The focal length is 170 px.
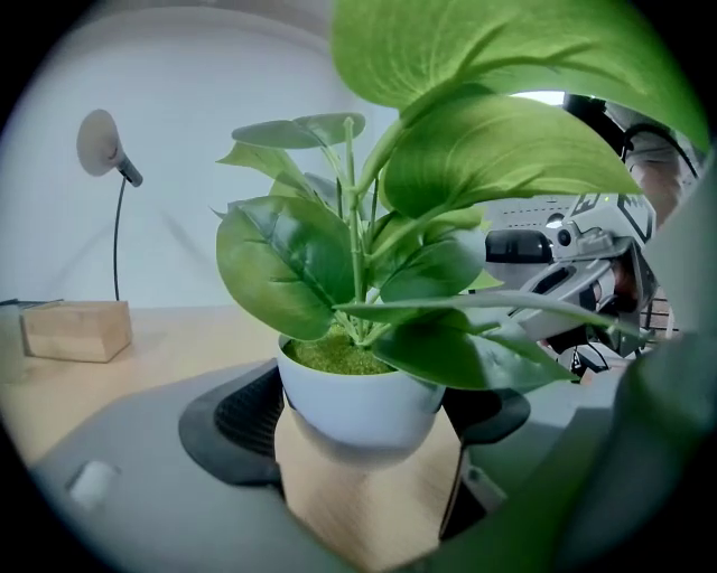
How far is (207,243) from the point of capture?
521 millimetres

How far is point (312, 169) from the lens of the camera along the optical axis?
76.1cm

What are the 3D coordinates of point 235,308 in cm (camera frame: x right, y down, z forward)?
(-45.3, 9.3, 52.9)

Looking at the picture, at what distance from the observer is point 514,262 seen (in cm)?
67.5

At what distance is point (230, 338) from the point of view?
0.289 meters

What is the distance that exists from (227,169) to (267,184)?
0.187 meters

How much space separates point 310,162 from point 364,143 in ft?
0.998

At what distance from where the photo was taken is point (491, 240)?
711 millimetres

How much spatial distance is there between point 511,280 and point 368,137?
41.32 inches

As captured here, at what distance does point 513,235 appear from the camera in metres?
0.689

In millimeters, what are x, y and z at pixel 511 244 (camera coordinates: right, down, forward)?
(779, -199, 691)

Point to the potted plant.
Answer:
[360,336]

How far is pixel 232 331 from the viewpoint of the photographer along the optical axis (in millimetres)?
323

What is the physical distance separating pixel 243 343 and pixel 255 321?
0.145m

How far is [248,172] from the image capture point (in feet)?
1.906
